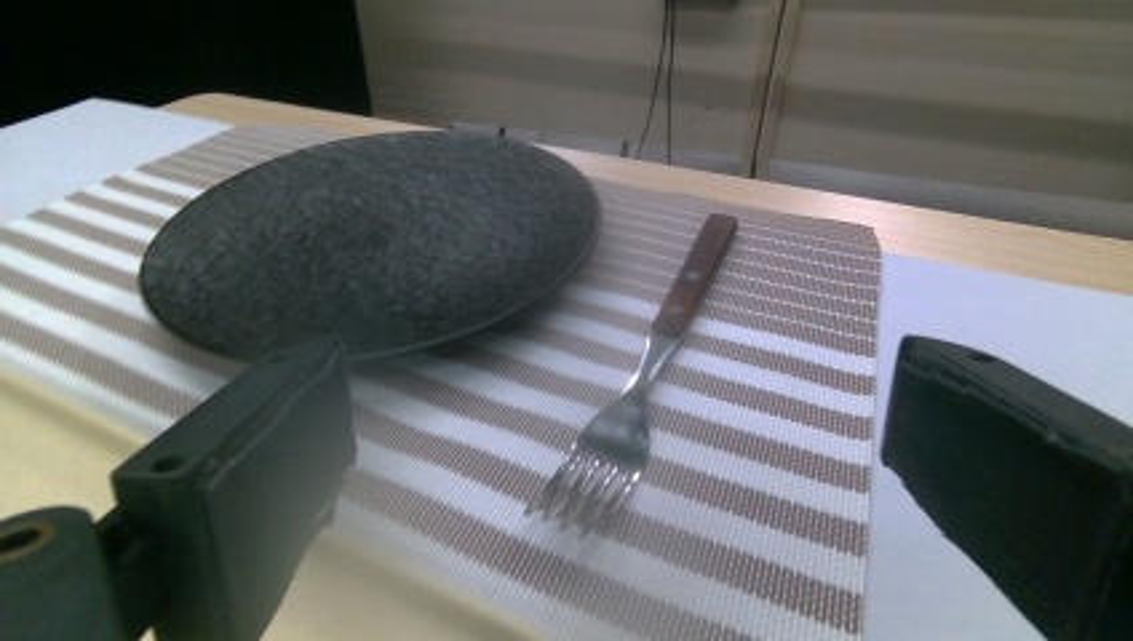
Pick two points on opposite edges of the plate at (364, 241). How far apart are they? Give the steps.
Real size ≈ 19.8 cm
Edge pixels: (139, 280), (599, 214)
Apparent size = sqrt((599 - 139)^2 + (280 - 214)^2) = 465 px
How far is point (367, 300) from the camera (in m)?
0.25
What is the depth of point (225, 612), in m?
0.06
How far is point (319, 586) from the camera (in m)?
0.15
